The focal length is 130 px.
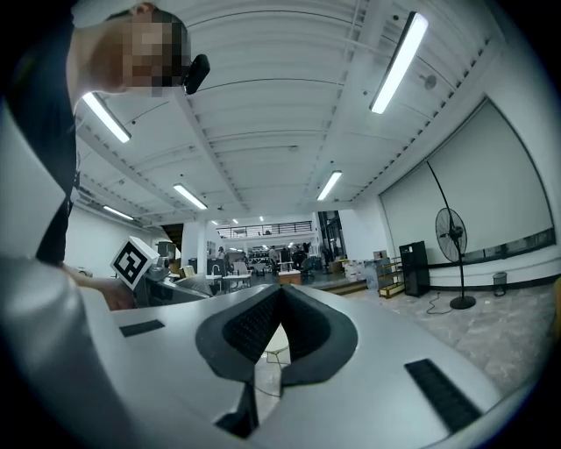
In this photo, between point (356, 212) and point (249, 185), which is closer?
point (249, 185)

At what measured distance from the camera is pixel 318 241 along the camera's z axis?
5.506m

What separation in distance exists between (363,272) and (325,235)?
7.284 ft

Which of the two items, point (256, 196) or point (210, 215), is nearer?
point (256, 196)

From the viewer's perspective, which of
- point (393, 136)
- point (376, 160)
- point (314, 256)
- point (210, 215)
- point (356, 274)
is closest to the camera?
point (393, 136)

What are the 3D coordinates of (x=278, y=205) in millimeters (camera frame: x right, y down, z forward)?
(-116, -498, 4494)

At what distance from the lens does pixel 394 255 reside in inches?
116.83

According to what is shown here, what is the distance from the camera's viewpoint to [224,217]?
4273 millimetres

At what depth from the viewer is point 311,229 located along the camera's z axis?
5.573m

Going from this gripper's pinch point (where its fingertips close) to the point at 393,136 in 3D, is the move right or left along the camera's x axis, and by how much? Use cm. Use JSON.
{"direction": "right", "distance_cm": 206.6}

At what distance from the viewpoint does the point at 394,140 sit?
1.864m

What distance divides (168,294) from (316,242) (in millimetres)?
5702

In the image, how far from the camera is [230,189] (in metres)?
2.923

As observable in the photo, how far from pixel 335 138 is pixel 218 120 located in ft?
5.700

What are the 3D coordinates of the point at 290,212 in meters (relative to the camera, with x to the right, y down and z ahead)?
(0.305, -0.259, 4.511)

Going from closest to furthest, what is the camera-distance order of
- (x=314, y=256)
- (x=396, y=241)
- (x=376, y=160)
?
(x=376, y=160) → (x=396, y=241) → (x=314, y=256)

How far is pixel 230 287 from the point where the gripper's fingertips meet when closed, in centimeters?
479.5

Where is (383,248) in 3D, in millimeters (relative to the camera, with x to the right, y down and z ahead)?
(2948, 825, 3243)

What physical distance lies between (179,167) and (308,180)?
2.848 m

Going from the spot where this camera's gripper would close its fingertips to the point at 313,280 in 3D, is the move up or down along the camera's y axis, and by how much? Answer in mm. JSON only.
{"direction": "down", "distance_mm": 2166}

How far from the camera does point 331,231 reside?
5.570 m

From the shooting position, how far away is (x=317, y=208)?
15.016ft

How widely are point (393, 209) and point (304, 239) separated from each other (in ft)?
11.359

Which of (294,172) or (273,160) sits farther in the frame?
(294,172)

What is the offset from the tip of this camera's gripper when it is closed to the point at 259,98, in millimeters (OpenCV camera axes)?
(-253, -1507, 1137)

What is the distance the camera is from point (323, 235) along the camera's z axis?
219.11 inches

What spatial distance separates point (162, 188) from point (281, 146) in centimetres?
308.6
